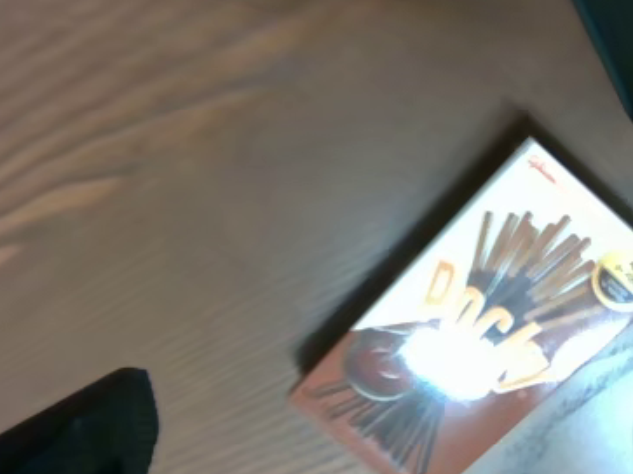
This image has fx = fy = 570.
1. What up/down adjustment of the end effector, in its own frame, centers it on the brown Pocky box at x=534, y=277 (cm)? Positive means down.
4.9
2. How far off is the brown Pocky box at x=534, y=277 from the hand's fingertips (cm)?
13.2
